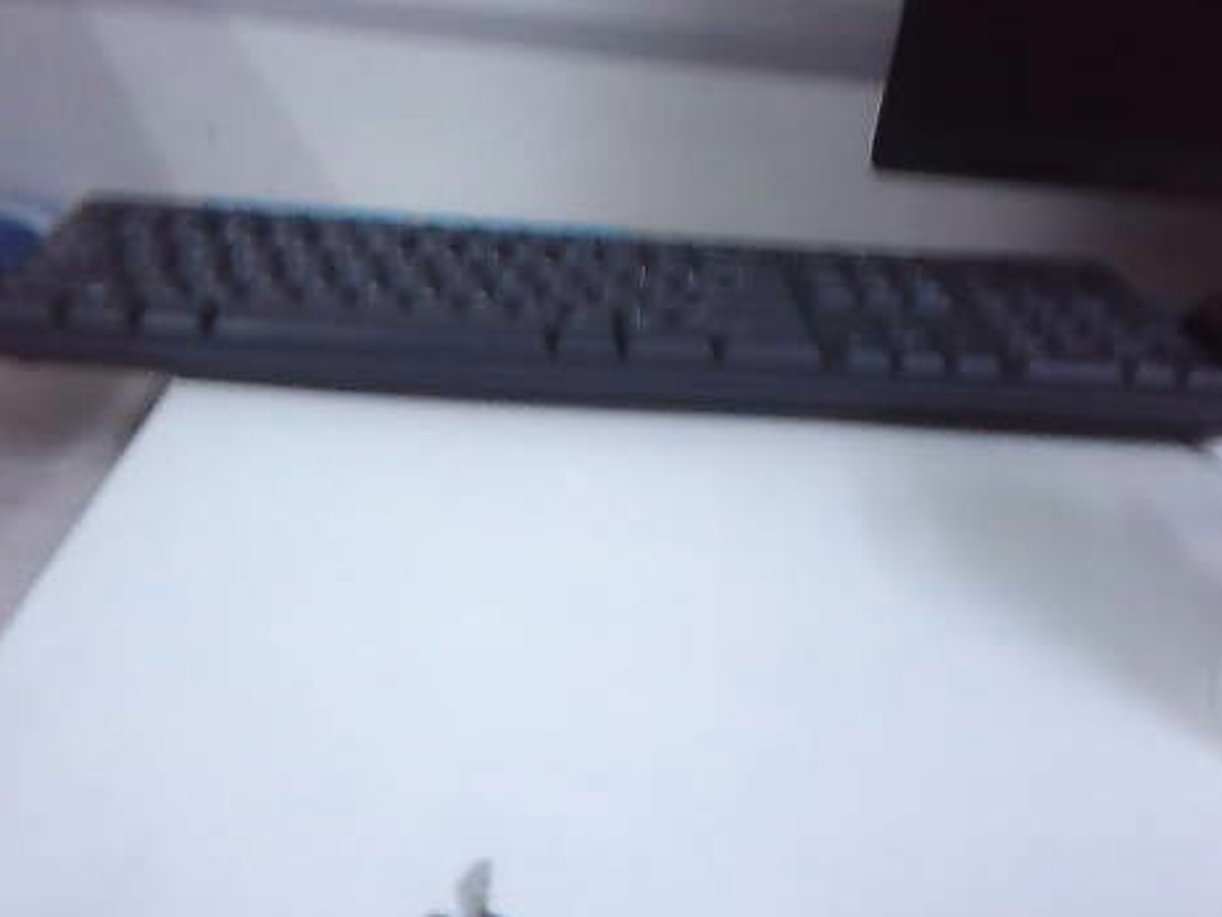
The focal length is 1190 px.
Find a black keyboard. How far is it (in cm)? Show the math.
Location: (593, 320)
Edge pixels: (4, 277), (1221, 360)
Size in pixels = √((1221 - 4)² + (360 - 277)²) = 1220 px
Physical size ≈ 43.5 cm
Distance from the camera = focal length × physical size / size in pixels = 1190 × 43.5 / 1220 = 42.4 cm
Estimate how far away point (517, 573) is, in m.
0.33
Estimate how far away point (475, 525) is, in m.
0.35
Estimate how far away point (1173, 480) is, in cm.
41.4
